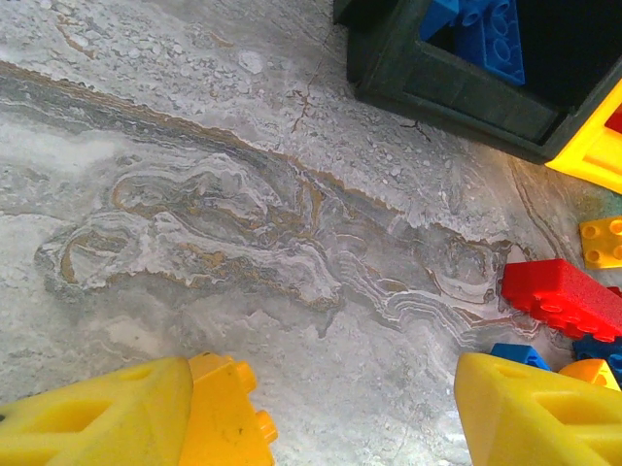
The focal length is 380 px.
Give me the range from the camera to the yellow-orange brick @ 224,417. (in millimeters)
97

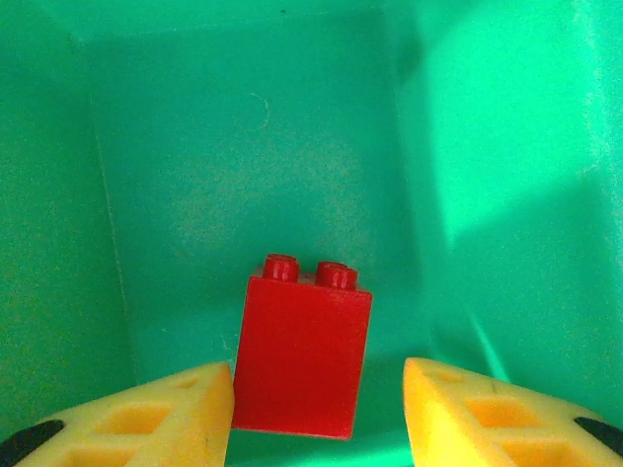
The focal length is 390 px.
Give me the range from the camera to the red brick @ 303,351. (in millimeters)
96

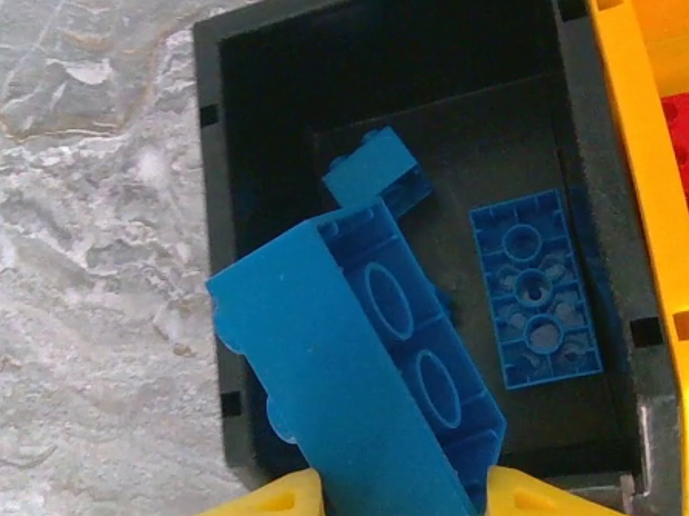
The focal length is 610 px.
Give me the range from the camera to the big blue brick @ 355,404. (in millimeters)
85

